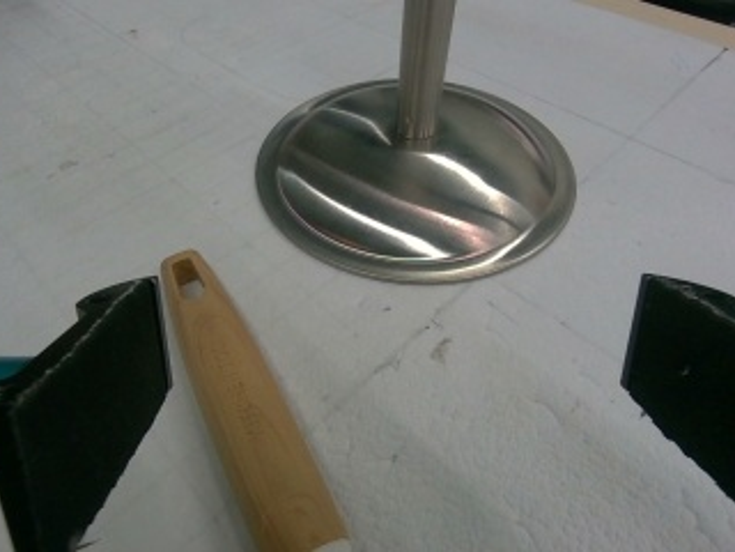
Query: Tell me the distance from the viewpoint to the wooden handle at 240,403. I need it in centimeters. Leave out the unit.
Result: 13.9
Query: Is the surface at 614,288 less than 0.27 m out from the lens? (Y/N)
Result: Y
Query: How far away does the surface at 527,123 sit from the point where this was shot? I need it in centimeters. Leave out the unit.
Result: 25.3
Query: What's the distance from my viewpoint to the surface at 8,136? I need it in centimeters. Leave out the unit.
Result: 25.0
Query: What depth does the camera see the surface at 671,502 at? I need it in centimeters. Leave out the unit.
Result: 14.1
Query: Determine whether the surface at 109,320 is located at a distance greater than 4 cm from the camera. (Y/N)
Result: Y
